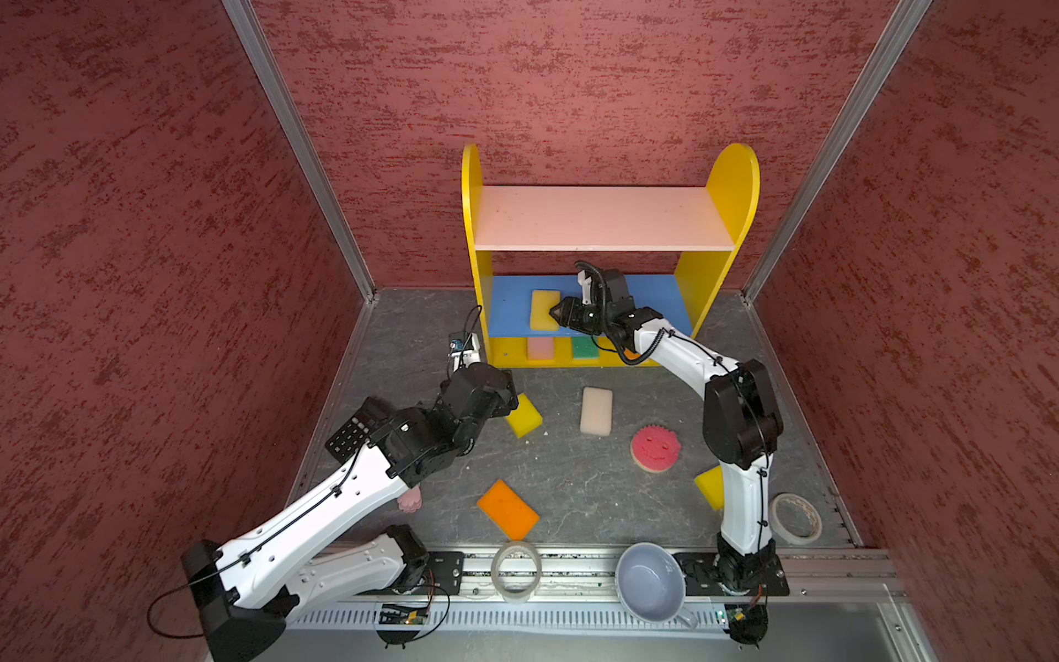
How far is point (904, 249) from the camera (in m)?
0.75
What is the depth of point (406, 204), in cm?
103.9
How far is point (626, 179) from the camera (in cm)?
98.0
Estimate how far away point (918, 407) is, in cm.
71.8
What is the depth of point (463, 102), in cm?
84.1
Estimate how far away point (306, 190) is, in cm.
95.9
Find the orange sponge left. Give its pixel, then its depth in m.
(499, 501), 0.824 m
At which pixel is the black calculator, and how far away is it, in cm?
(365, 416), 93.9 cm
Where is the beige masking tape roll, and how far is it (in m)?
(791, 518), 0.824 m
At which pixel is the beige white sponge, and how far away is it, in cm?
(597, 409), 95.8 cm
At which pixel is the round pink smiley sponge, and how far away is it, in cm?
(655, 449), 88.3 cm
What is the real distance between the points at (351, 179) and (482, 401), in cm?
77.6
